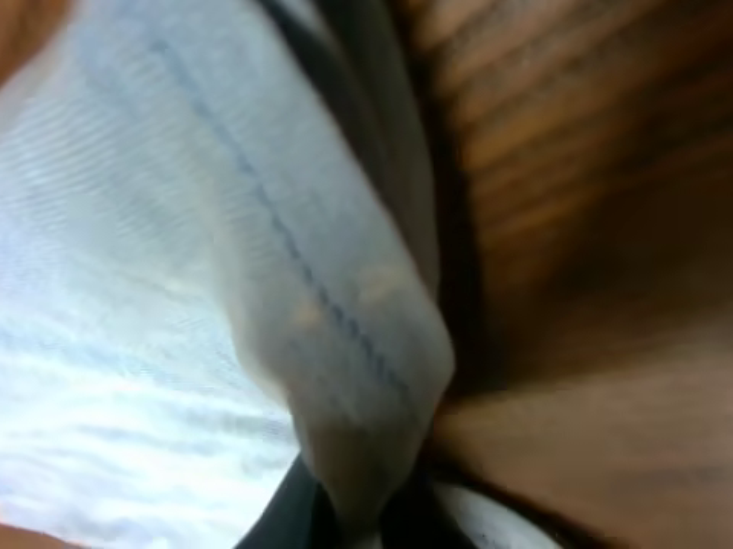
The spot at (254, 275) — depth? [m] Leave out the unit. 0.076
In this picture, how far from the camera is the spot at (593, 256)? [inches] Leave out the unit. 2.3
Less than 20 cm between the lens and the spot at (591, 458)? Yep.
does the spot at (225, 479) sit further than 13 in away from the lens Nope.
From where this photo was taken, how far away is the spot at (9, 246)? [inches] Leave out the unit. 4.0
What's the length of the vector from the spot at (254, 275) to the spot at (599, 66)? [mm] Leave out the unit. 53
